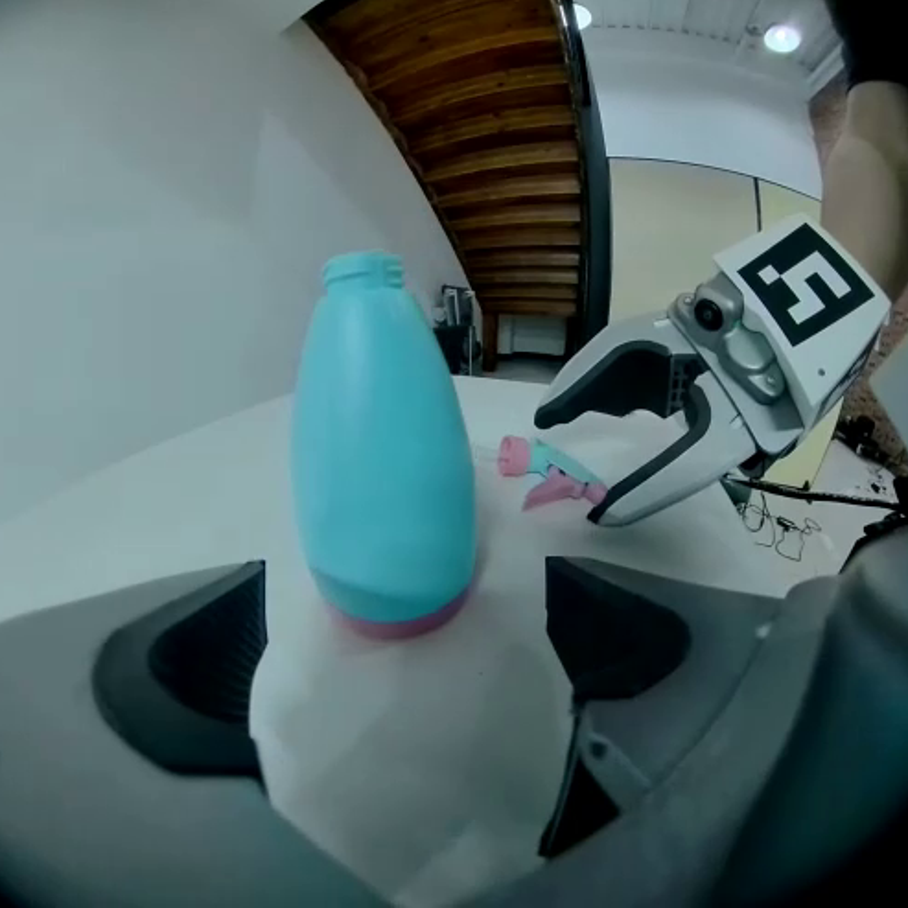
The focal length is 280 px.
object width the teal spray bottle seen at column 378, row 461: 0.064 m
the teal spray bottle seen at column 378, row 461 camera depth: 0.087 m
